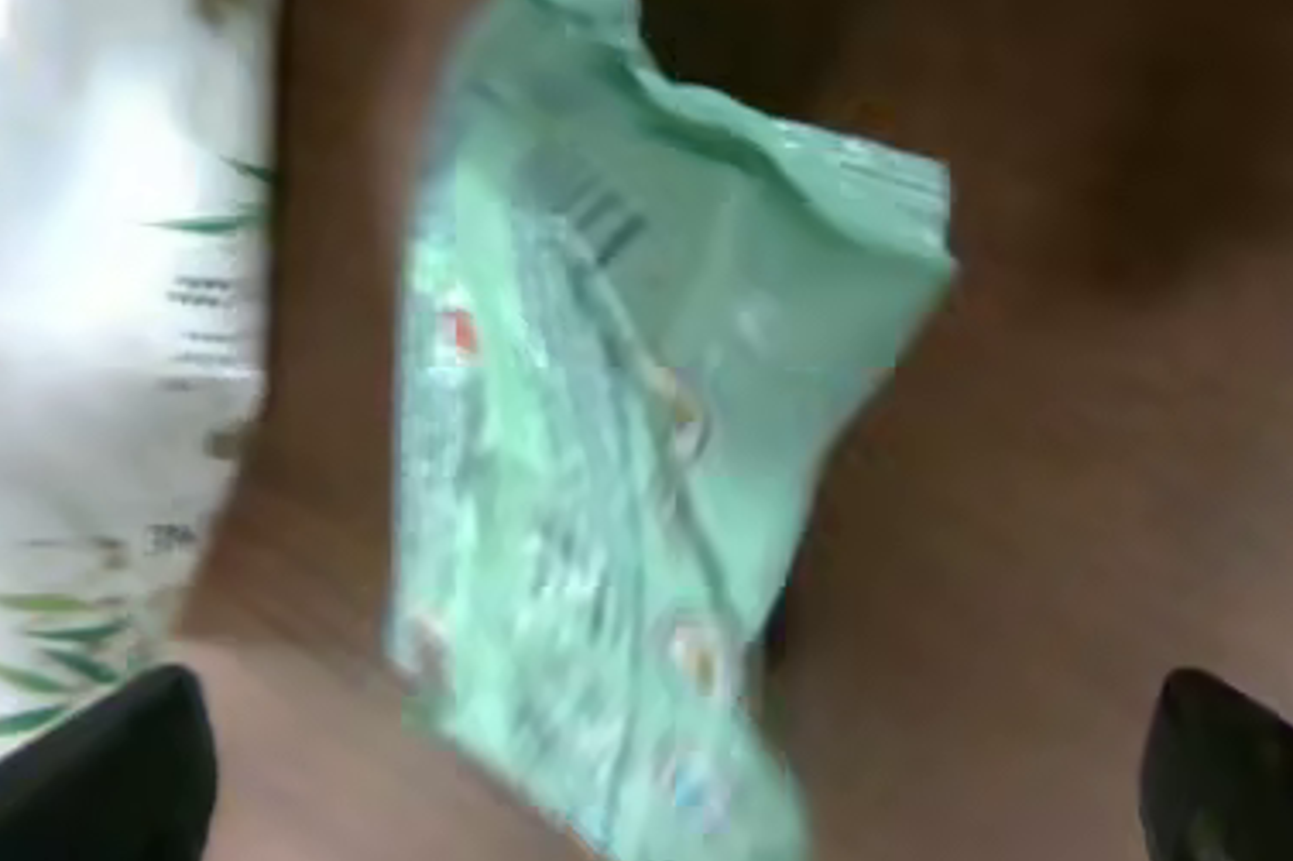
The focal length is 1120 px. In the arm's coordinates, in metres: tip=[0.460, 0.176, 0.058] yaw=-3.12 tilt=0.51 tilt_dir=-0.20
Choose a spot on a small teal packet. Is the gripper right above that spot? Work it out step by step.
Small teal packet: pixel (680, 258)
Where the gripper would land: (898, 453)
Gap right in the image ≈ -0.013 m
Gap up in the image ≈ 0.033 m
Image right, in the arm's axes = (cos(yaw), sin(yaw)) = (cos(-3.12), sin(-3.12)) = (-1.000, -0.022)
Image up, in the arm's axes = (-sin(yaw), cos(yaw)) = (0.022, -1.000)
Move = gap right × image right + gap up × image up = -0.013 × (-1.000, -0.022) + 0.033 × (0.022, -1.000) = (0.014, -0.033) m
Goal = tip + move = (0.460, 0.176) + (0.014, -0.033) = (0.474, 0.143) m
Length of the move = √(0.014² + (-0.033)²) = 0.036 m
Lined up (within 0.02 m)? 0.036 ≥ 0.02, so no
